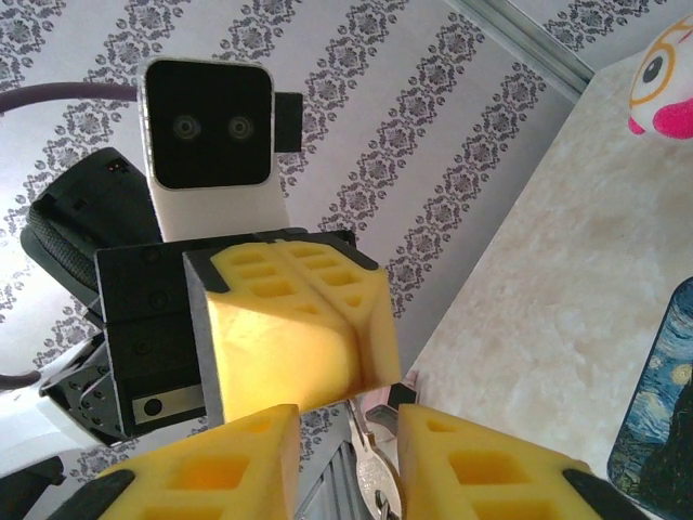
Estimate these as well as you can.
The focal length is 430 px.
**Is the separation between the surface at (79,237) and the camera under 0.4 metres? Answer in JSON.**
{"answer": true}

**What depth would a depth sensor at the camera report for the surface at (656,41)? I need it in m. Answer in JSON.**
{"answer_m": 0.394}

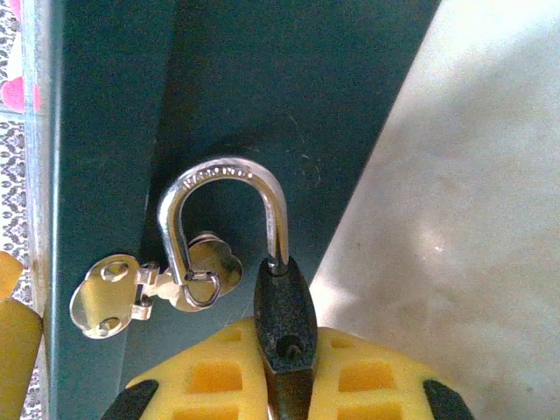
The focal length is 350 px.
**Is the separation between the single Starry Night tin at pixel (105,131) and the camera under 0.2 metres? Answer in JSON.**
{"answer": true}

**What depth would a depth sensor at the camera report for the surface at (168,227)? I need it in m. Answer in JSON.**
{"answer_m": 0.080}

